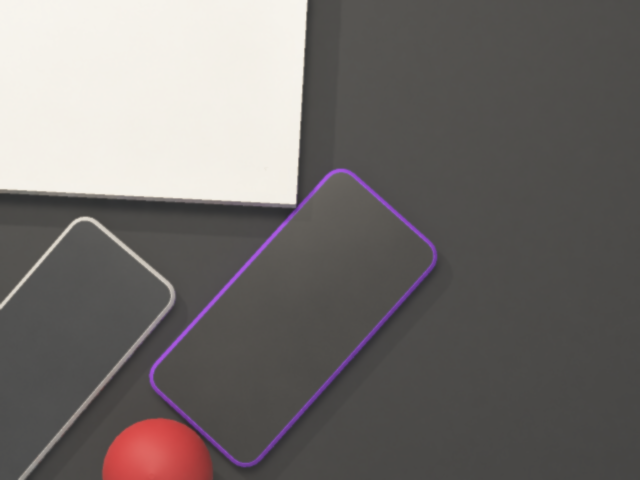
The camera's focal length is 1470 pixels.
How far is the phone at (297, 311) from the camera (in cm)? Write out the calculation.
Actual span ≈ 15.8 cm
Endpoints: (194, 426), (392, 208)
Apparent span = √((392 − 194)² + (426 − 208)²) = 294 px
Distance from the camera = focal length × actual span ÷ apparent span = 1470 × 15.8 ÷ 294 = 79.0 cm
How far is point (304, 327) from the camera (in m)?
0.787
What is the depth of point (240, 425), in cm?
78.1
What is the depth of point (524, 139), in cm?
80.6
